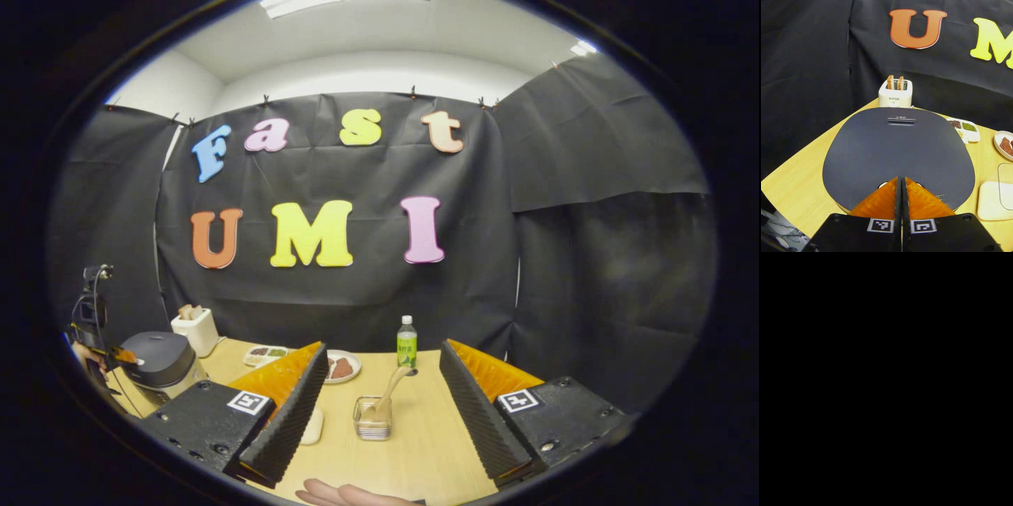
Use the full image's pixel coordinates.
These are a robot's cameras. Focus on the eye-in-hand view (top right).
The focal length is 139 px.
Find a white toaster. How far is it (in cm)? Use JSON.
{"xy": [895, 93], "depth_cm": 44.6}
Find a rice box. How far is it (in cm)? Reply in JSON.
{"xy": [1002, 195], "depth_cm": 26.6}
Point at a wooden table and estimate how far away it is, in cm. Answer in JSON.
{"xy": [802, 191], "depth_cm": 23.2}
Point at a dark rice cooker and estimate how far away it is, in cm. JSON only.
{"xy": [898, 148], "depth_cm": 18.2}
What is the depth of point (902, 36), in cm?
58.2
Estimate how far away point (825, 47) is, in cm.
55.2
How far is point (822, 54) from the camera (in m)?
0.566
